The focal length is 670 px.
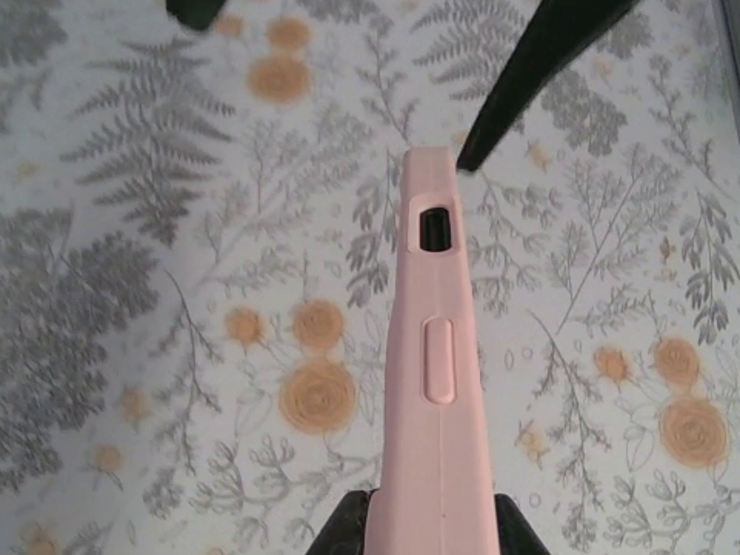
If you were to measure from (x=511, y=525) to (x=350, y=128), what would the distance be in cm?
37.5

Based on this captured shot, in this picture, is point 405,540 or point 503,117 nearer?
point 405,540

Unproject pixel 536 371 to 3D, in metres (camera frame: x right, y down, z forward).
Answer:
(0.092, 0.052, 0.360)

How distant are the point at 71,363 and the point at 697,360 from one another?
34.0 centimetres

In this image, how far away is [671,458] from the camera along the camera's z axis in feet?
1.12

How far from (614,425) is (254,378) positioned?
0.19m

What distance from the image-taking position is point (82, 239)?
379 mm

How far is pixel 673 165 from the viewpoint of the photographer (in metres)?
0.43

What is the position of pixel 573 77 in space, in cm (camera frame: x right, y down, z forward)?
(14.3, -14.0, 46.0)

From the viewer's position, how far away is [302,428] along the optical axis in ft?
1.11

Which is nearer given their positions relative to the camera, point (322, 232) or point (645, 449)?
point (645, 449)

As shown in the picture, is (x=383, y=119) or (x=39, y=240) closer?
(x=39, y=240)

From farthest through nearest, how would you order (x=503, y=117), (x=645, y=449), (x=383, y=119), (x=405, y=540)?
(x=383, y=119) → (x=645, y=449) → (x=503, y=117) → (x=405, y=540)

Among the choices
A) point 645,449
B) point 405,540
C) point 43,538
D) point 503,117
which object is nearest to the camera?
point 405,540

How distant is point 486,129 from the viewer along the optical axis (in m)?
0.17

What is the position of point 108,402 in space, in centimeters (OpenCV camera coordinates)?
(-12.9, 6.2, 33.9)

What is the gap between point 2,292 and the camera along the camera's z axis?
36.2 centimetres

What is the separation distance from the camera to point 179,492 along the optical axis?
12.64 inches

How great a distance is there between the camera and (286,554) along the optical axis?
311 mm

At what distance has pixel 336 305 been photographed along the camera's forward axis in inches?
14.58

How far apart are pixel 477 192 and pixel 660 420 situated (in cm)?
17.0

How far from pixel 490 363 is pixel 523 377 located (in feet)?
0.07

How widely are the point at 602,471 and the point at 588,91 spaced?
261mm
